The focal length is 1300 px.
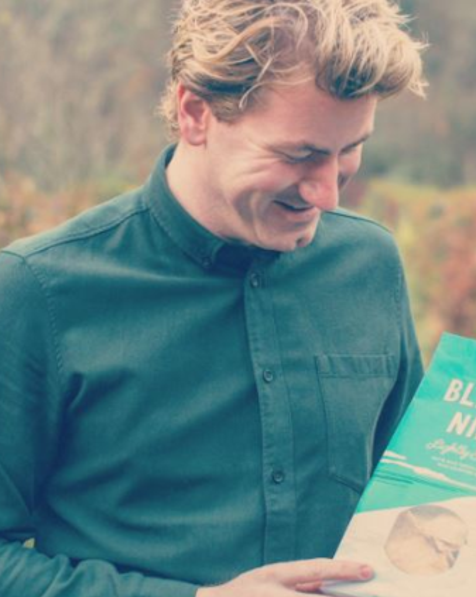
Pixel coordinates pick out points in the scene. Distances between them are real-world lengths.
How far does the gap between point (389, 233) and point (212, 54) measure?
584 mm

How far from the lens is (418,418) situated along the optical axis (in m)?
2.05

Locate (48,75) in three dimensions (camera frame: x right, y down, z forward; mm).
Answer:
(-3076, -3616, 21338)

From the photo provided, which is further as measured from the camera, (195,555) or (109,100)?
(109,100)

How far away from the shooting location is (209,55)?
1.97 meters

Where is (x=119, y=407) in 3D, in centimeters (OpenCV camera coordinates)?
(-19, 17, 203)

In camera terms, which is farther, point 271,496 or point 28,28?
point 28,28

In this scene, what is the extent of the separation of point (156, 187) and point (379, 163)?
2880cm

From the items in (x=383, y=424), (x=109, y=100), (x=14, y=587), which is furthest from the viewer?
(x=109, y=100)

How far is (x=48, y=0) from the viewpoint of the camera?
956 inches

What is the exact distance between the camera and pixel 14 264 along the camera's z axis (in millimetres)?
2023

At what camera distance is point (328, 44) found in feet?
6.28

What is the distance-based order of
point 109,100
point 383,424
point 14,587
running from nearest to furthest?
1. point 14,587
2. point 383,424
3. point 109,100

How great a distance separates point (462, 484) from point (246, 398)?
0.38m

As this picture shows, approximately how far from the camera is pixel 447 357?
209 cm

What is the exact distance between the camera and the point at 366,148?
3052 centimetres

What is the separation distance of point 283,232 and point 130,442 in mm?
410

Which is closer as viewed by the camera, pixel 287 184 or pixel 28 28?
pixel 287 184

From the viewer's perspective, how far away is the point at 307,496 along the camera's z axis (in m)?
2.09

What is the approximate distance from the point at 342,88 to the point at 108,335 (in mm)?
524

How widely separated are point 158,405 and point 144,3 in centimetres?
2756

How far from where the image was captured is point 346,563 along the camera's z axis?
6.02 ft

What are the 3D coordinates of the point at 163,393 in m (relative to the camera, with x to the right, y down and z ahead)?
(-0.12, 0.15, 2.05)
